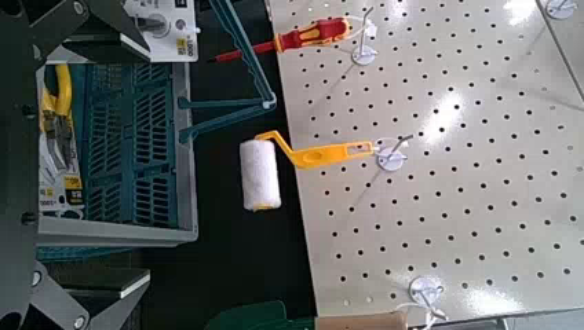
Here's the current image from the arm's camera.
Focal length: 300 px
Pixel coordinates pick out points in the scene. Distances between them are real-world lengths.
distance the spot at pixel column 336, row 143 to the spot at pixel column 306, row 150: 0.100 m.
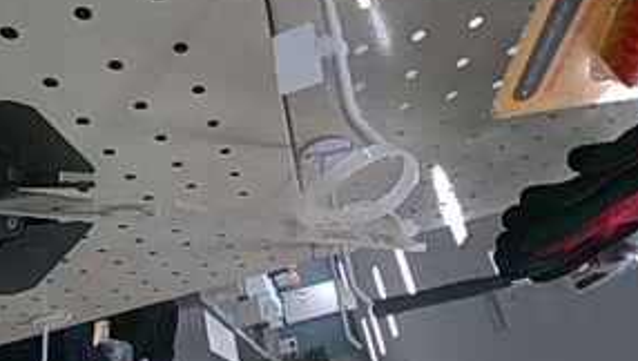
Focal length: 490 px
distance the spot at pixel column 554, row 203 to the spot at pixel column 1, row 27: 0.269 m.
